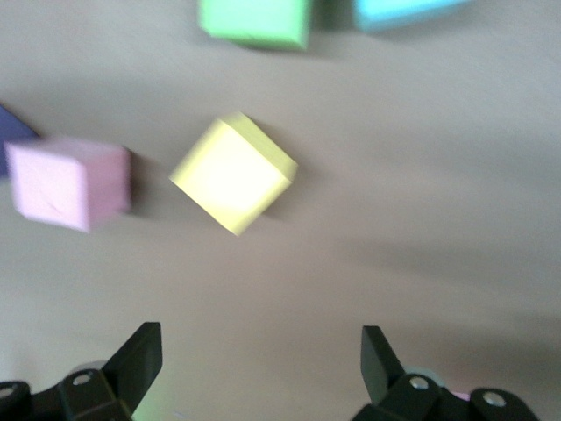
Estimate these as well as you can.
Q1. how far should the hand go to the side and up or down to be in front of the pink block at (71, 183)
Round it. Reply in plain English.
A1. Shift it 6 in to the left and 3 in up.

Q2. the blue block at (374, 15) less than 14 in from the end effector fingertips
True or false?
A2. True

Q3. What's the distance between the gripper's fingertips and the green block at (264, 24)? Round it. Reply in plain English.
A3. It measures 7 in.

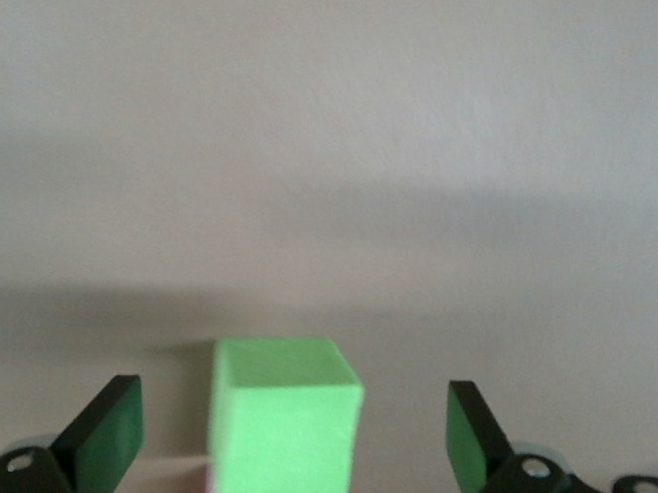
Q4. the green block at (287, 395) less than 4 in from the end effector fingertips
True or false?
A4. True

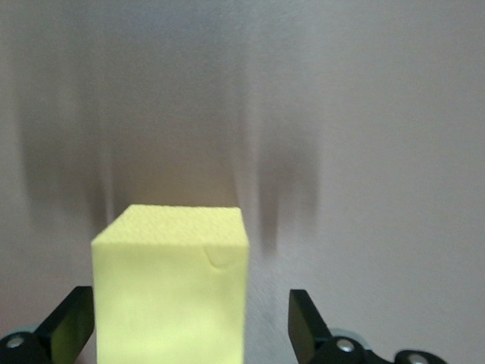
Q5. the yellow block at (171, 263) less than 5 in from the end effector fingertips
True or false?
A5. True

